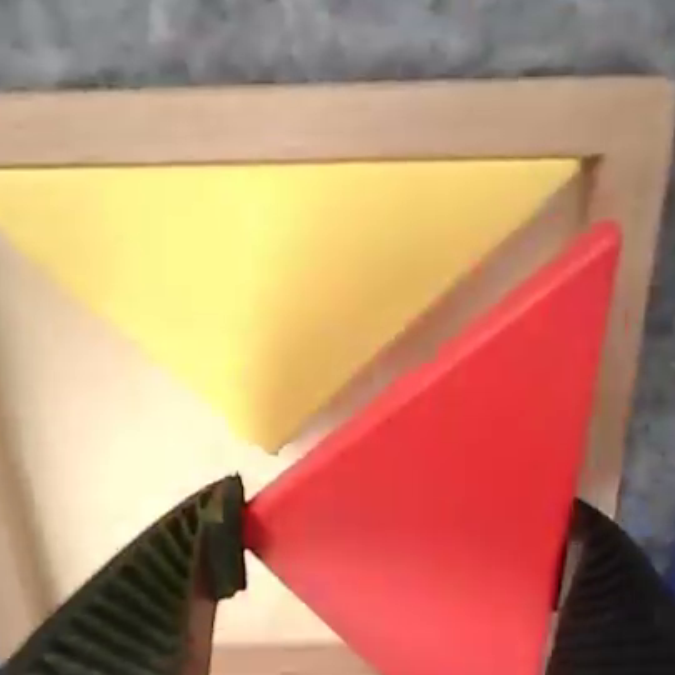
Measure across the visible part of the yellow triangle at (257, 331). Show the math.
Physical size ≈ 4.6 cm
Edge pixels: (255, 163), (260, 446)
Size in pixels = √((260 - 255)² + (446 - 163)²) = 283 px
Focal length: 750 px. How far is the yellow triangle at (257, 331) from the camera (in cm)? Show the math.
Depth = focal length × physical size / size in pixels = 750 × 4.6 / 283 = 12.2 cm
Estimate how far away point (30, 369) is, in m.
0.133
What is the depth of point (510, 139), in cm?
10.7
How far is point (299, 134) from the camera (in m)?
0.109
